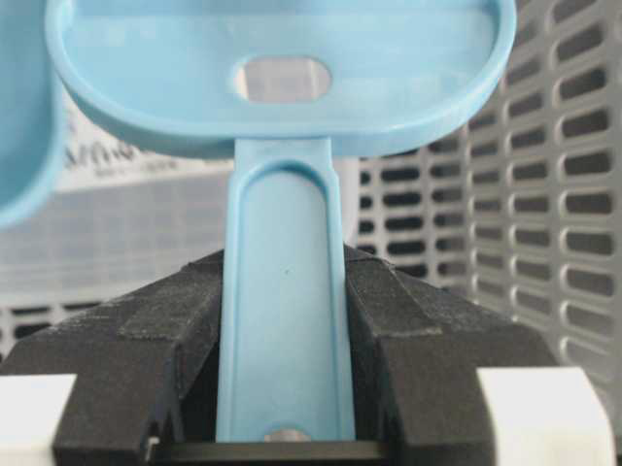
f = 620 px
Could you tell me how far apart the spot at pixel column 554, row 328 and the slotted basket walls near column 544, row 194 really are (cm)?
6.1 centimetres
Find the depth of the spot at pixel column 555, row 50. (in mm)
273 millimetres
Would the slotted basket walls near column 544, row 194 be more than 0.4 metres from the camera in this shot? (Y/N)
N
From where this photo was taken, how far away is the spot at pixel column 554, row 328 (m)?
0.281 metres
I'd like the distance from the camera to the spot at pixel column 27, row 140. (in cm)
26.1 centimetres
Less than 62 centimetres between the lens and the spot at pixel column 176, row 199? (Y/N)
Y
